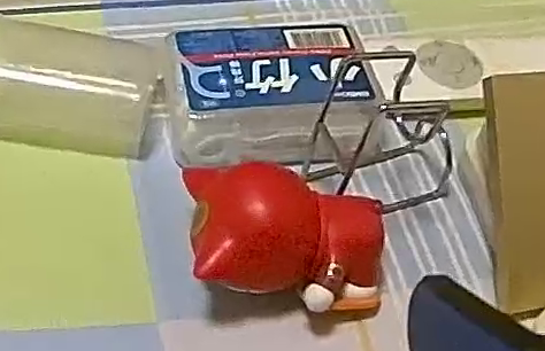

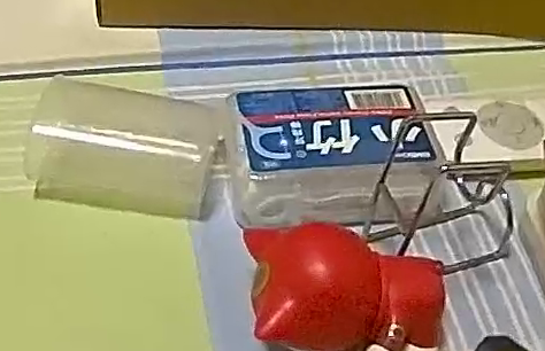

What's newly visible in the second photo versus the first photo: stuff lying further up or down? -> up
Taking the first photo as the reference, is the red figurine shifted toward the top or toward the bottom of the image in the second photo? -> toward the bottom
